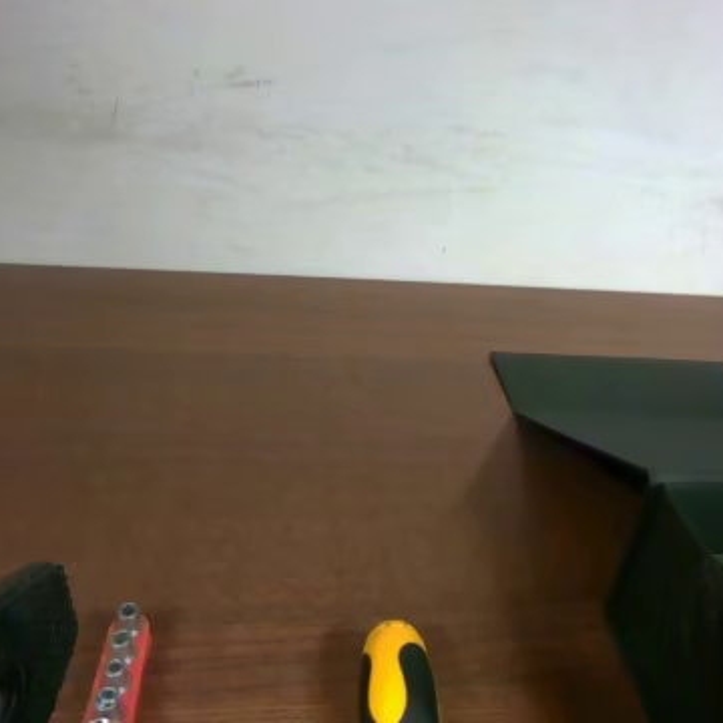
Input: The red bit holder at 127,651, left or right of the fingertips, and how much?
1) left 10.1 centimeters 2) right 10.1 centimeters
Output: 1)
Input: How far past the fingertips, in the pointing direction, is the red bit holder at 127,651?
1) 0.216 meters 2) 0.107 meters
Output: 2)
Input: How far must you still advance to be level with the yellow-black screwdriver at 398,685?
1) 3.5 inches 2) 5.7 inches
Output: 1)
